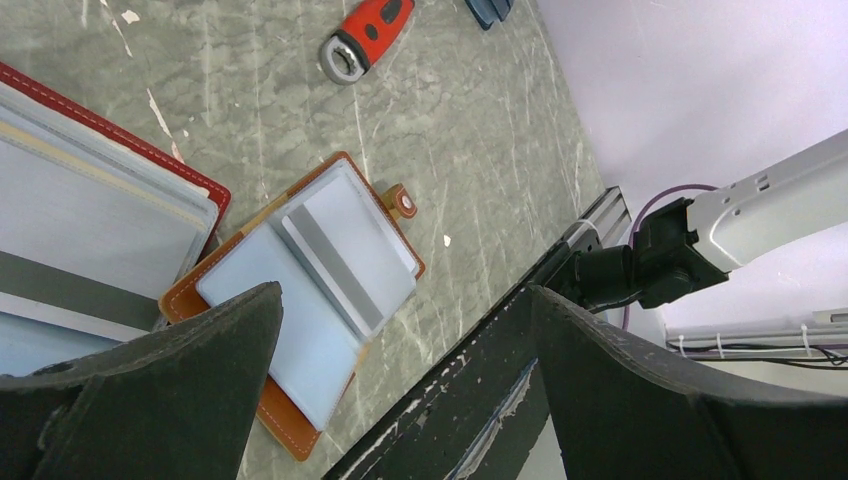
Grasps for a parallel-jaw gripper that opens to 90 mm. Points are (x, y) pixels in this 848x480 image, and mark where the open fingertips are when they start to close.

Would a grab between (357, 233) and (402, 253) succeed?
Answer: No

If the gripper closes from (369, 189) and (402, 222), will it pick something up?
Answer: Yes

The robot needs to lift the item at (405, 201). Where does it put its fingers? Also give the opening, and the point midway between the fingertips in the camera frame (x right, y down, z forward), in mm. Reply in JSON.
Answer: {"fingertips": [[366, 185], [401, 233]], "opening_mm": 42, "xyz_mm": [-26, -23, 299]}

